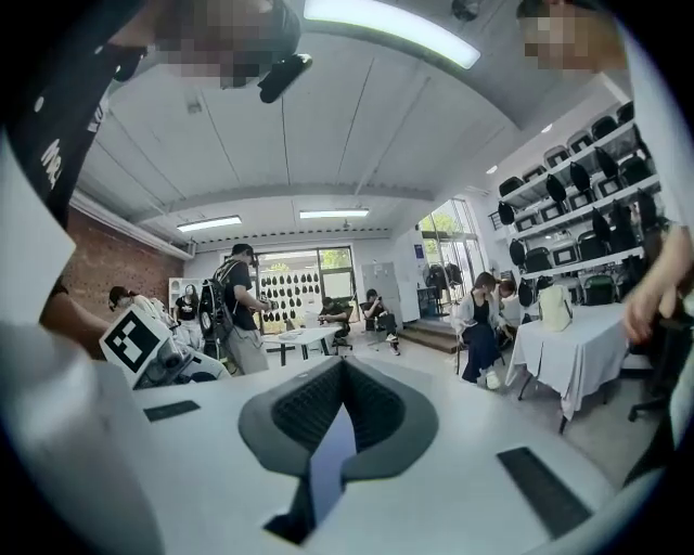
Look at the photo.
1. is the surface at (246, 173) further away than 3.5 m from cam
No
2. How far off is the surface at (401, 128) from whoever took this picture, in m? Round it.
1.54 m
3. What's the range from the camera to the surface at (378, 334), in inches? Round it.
138 in
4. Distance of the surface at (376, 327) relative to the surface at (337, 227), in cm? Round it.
275 cm
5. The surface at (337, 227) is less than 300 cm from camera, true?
No
